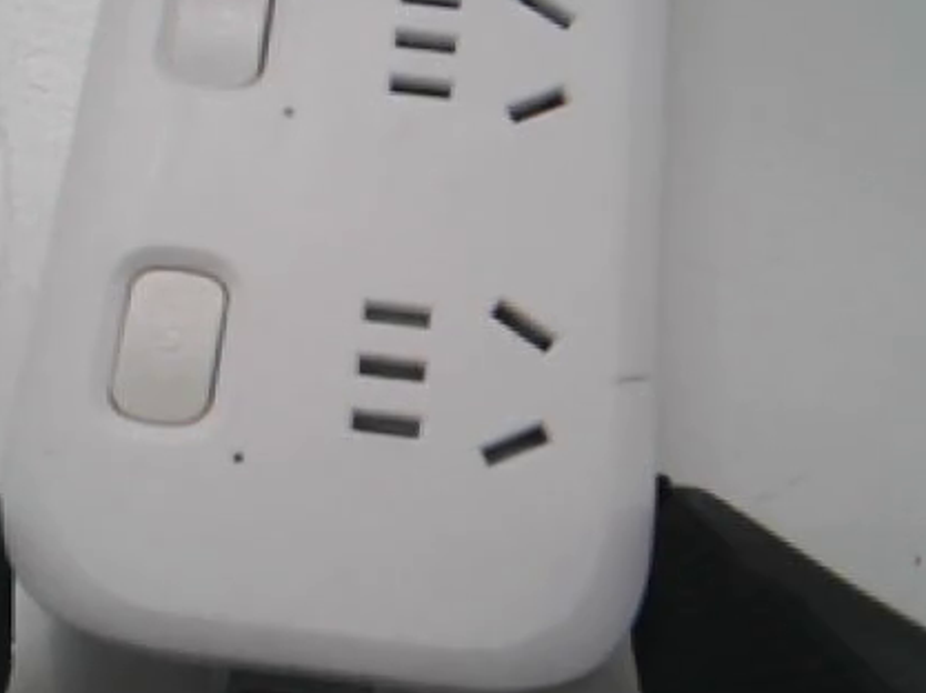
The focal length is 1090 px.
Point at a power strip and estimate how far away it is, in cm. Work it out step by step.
Location: (336, 420)
Edges: (53, 250), (652, 266)
Span in the image = √((652 − 53)² + (266 − 250)²) = 599 px
Real span ≈ 6.1 cm
Depth = focal length × real span / span in the image = 1090 × 6.1 / 599 = 11.1 cm
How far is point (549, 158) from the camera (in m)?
0.11
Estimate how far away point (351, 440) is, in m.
0.10
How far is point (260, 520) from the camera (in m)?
0.10
